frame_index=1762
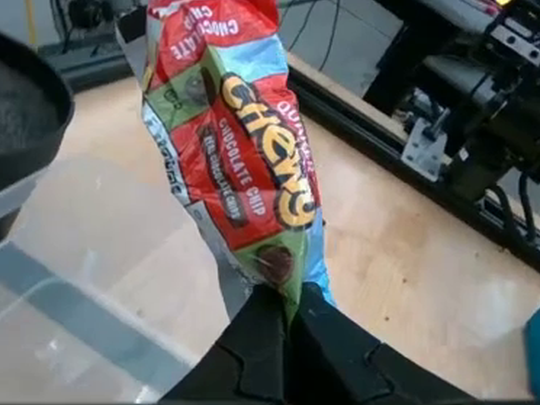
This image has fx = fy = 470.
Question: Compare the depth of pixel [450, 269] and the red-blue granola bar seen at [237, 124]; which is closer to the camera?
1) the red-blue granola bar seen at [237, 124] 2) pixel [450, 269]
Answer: 1) the red-blue granola bar seen at [237, 124]

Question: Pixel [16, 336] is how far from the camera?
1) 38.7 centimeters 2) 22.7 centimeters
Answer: 2) 22.7 centimeters

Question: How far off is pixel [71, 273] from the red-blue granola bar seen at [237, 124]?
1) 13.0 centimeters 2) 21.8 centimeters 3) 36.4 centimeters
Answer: 2) 21.8 centimeters

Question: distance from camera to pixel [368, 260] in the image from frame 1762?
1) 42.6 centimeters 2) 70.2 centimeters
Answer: 1) 42.6 centimeters

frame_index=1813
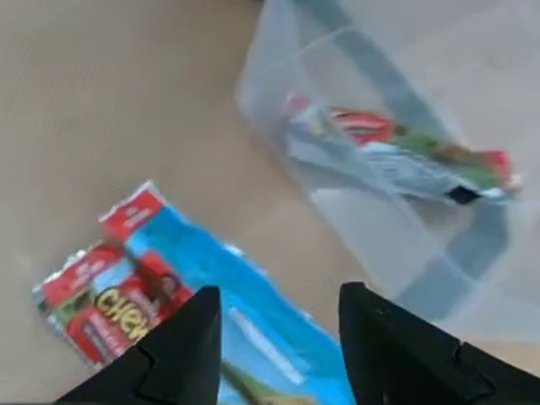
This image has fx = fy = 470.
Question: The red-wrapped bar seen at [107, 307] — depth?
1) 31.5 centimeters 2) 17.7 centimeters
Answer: 2) 17.7 centimeters

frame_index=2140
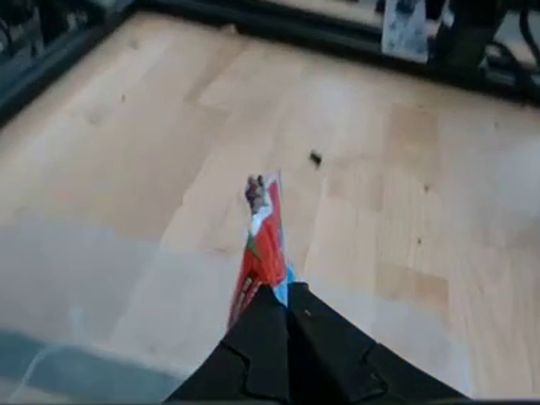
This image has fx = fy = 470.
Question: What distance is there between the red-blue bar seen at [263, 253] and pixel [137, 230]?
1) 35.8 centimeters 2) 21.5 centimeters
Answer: 2) 21.5 centimeters

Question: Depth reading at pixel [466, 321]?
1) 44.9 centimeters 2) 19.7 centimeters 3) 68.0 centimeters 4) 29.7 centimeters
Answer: 4) 29.7 centimeters

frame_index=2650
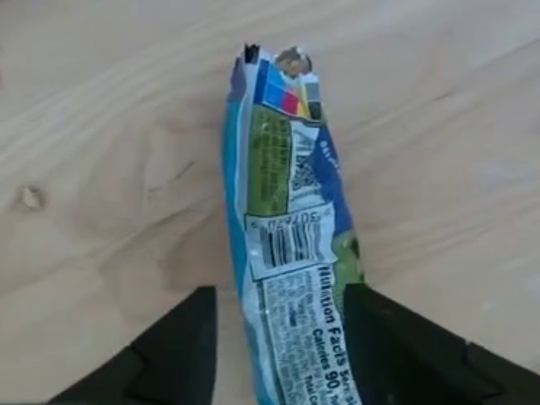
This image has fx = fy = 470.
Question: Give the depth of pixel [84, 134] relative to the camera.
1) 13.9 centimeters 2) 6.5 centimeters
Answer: 1) 13.9 centimeters

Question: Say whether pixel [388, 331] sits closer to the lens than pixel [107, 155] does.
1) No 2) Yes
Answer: 2) Yes

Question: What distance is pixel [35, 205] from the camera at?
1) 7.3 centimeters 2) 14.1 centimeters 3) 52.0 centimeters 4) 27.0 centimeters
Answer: 2) 14.1 centimeters

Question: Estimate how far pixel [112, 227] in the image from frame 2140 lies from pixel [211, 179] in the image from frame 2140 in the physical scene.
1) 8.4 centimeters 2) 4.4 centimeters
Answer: 1) 8.4 centimeters

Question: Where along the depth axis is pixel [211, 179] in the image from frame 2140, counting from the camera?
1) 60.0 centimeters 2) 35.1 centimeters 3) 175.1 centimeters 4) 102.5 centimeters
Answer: 2) 35.1 centimeters

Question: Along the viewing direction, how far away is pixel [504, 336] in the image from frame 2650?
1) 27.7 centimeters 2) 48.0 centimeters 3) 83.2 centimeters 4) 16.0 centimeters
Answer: 4) 16.0 centimeters

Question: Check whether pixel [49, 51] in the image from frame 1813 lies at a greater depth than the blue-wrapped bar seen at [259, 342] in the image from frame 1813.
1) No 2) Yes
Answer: 2) Yes

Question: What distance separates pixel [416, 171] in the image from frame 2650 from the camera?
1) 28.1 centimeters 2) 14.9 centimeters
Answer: 2) 14.9 centimeters

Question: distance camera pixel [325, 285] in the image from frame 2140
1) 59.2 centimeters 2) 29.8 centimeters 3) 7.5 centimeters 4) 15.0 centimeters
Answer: 2) 29.8 centimeters

